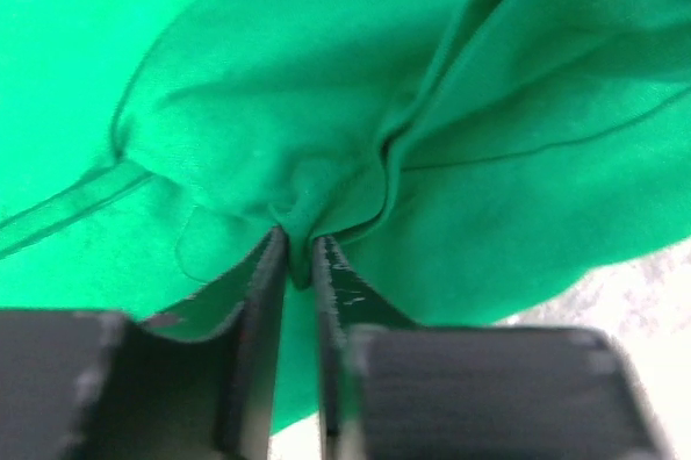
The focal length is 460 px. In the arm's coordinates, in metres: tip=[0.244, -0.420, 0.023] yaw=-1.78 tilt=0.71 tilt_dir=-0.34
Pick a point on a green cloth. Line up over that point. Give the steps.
Green cloth: pixel (444, 85)
Going straight down, the gripper lands at: (299, 238)
Gap right in the picture ≈ 0.044 m
Gap up in the picture ≈ 0.049 m
Picture right, in the arm's axes = (cos(yaw), sin(yaw)) = (cos(-1.78), sin(-1.78)) = (-0.208, -0.978)
Picture up, in the arm's axes = (-sin(yaw), cos(yaw)) = (0.978, -0.208)
Move = gap right · picture right + gap up · picture up = 0.044 · (-0.208, -0.978) + 0.049 · (0.978, -0.208) = (0.039, -0.053) m
New position = tip + move = (0.244, -0.420) + (0.039, -0.053) = (0.283, -0.473) m
Distance to move = √(0.039² + (-0.053)²) = 0.066 m
Already lined up (within 0.02 m)? 0.066 ≥ 0.02, so no
